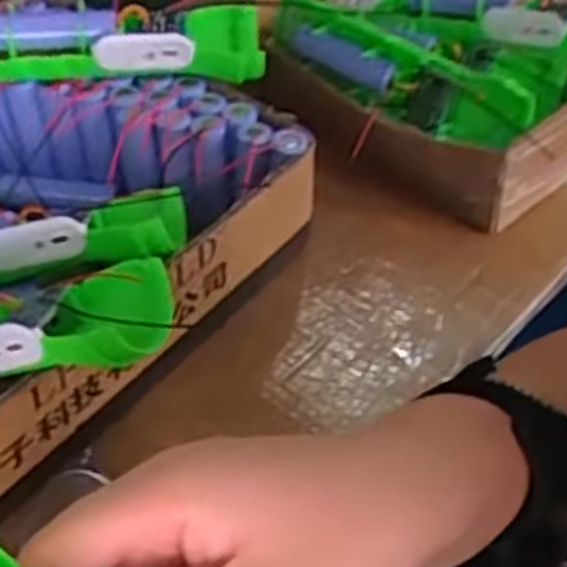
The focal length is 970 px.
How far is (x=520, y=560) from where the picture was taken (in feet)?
1.025

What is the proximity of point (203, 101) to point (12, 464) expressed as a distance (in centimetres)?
21.1

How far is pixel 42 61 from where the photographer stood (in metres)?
0.498

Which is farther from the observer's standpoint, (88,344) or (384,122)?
(384,122)

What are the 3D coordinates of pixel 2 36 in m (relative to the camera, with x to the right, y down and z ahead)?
(-0.143, -0.125, 0.505)

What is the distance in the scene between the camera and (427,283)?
518mm

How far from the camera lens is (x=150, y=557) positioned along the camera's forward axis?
0.787ft

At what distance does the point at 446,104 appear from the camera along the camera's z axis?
0.526 metres

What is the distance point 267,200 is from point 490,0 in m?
0.221

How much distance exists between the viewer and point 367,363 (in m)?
0.477

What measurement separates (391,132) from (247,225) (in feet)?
0.427

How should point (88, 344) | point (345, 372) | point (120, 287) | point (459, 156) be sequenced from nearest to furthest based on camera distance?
point (88, 344), point (120, 287), point (345, 372), point (459, 156)

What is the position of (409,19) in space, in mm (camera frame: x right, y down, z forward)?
(73, -152, 579)

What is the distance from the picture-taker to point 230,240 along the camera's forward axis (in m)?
0.449

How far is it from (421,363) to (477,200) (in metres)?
0.111

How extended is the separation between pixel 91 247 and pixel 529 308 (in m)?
0.230

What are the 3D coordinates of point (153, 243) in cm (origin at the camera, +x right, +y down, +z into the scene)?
(-5.8, -1.7, 43.1)

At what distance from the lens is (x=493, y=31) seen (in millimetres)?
560

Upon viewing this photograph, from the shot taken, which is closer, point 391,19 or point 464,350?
point 464,350

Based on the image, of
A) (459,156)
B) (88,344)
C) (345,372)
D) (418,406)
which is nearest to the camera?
(418,406)

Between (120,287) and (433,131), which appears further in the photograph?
(433,131)

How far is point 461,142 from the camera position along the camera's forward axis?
0.530 meters

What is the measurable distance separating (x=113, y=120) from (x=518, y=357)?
0.245 metres
